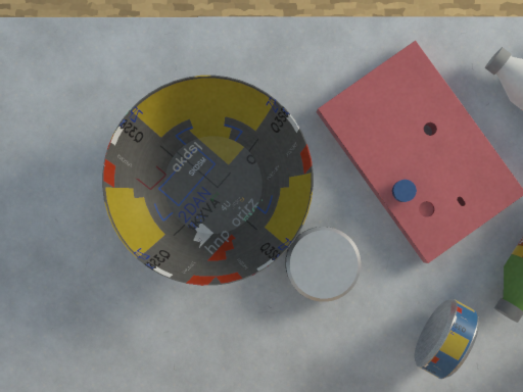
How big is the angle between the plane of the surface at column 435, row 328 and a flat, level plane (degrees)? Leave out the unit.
90
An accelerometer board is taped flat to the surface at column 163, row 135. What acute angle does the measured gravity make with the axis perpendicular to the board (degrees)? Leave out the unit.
51
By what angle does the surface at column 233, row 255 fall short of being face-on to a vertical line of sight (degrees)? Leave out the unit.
54
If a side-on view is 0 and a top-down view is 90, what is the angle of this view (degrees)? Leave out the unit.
87
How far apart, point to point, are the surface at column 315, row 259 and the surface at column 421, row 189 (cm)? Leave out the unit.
15
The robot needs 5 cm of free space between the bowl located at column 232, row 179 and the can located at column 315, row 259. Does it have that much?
No
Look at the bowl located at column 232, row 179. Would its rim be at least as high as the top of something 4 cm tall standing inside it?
Yes
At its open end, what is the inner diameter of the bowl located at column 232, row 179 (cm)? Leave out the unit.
22
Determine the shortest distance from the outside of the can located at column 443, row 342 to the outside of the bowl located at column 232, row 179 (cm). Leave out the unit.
18
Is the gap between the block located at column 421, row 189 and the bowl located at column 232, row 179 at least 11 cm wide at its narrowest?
No
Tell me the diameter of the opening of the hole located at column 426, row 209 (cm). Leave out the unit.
2
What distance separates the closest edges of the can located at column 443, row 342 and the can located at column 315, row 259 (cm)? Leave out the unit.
10
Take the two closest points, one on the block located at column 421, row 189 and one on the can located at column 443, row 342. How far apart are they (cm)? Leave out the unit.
5
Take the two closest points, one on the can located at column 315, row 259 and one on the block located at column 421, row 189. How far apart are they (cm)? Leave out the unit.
6
